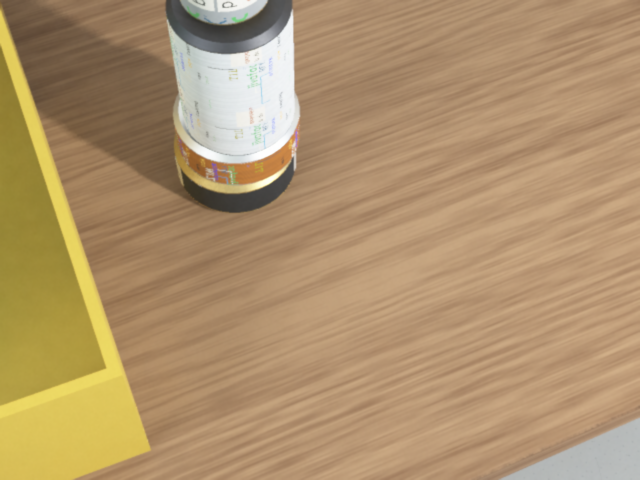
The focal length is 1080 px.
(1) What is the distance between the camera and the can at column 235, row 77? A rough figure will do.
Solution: 63 centimetres
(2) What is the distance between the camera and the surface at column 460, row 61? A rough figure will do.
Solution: 83 centimetres
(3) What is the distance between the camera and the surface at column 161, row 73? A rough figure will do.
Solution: 82 centimetres
